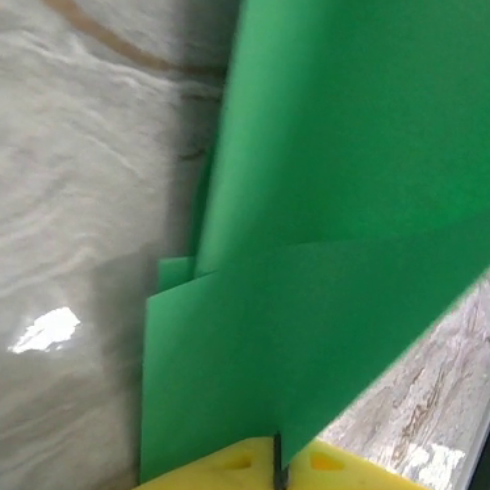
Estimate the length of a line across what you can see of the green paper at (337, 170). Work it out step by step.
Actual size ≈ 4.8 cm
Opposite edges: (232, 60), (457, 296)
Apparent size = √((457 - 232)² + (296 - 60)²) = 326 px
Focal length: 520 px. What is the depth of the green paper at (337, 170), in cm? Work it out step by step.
Depth = focal length · actual size / apparent size = 520 · 4.8 / 326 = 7.7 cm
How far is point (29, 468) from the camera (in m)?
0.065
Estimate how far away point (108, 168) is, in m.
0.069
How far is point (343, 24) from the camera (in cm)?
7.8
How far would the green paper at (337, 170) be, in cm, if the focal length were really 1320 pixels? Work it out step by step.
Depth = focal length · actual size / apparent size = 1320 · 4.8 / 326 = 19.4 cm
